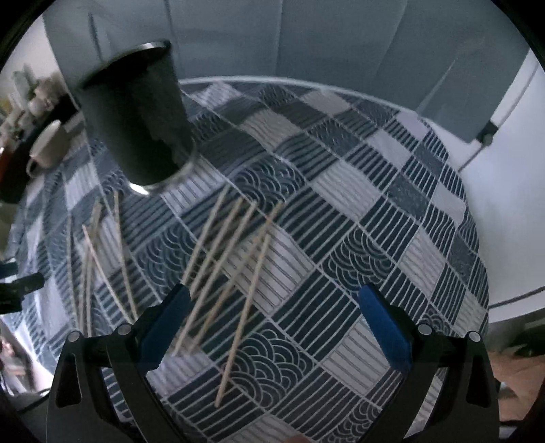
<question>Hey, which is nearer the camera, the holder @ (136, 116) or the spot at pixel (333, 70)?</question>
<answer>That's the holder @ (136, 116).</answer>
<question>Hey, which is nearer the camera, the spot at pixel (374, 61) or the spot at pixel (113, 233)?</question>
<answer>That's the spot at pixel (113, 233).</answer>
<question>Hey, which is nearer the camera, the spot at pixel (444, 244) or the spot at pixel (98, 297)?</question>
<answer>That's the spot at pixel (98, 297).</answer>
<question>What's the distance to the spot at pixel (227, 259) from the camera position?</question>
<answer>Somewhere near 214 mm.</answer>
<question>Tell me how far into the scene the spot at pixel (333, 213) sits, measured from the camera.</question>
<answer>I'd say 245 mm.</answer>
